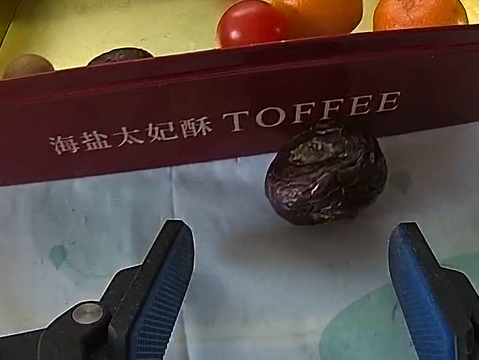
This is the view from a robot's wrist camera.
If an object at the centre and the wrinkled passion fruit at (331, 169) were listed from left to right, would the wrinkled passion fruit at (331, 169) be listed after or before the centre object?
after
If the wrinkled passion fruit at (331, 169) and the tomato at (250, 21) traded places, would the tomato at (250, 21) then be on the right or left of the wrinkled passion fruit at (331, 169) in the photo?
right
